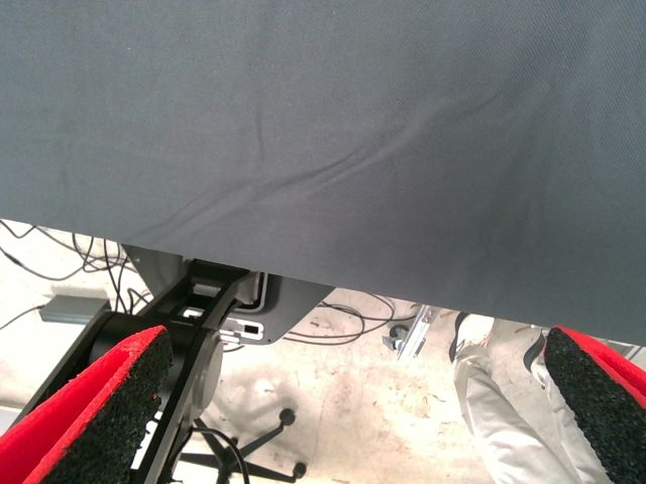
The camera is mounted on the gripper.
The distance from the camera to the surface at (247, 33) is 18.6cm.
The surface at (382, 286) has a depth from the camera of 25.0cm.
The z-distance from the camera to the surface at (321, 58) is 19.0cm.
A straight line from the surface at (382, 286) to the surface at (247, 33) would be 16.1cm long.
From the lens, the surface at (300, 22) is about 18.2cm away.
